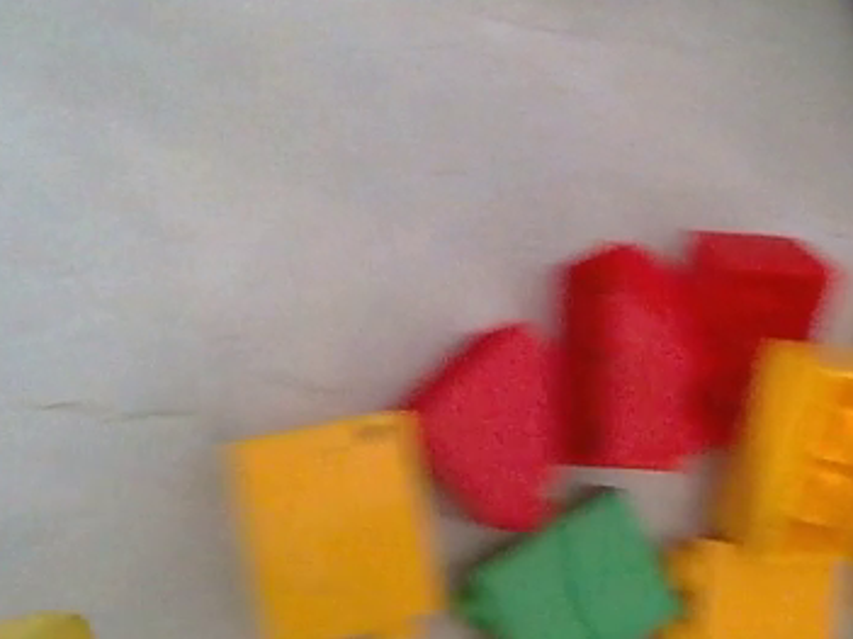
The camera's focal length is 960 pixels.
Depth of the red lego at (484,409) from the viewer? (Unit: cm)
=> 18.6 cm.
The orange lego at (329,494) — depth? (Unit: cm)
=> 17.2 cm.
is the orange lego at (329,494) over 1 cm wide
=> Yes.
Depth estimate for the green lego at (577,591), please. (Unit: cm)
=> 20.4 cm.
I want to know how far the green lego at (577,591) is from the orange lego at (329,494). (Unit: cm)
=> 6.2 cm.
